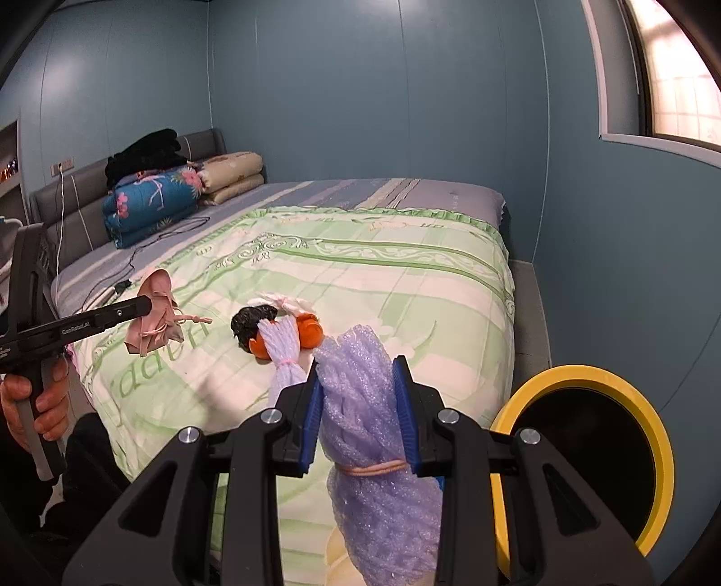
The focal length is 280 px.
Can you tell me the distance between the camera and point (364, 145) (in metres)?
1.67

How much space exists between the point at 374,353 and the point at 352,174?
6.255 feet

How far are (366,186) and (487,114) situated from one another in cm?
87.0

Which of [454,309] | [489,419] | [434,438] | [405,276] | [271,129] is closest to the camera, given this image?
[434,438]

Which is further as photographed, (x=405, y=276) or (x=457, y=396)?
(x=405, y=276)

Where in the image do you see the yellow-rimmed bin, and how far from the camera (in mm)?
[581, 374], 246 mm

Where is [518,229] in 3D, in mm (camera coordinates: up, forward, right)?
(401, 1521, 1008)

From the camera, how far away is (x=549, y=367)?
88.8 centimetres

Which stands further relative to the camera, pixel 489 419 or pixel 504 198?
pixel 504 198

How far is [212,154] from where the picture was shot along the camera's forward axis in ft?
6.72

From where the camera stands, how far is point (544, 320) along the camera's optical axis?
1.12 meters

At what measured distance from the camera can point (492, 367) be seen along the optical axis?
340mm

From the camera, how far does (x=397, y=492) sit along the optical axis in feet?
0.29

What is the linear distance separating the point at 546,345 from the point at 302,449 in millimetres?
1248

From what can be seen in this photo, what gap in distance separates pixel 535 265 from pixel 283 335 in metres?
1.67

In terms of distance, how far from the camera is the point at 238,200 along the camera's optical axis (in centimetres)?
166.2

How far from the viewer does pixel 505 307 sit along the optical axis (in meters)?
0.50

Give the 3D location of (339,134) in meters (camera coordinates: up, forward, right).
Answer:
(1.091, 1.683, -0.134)
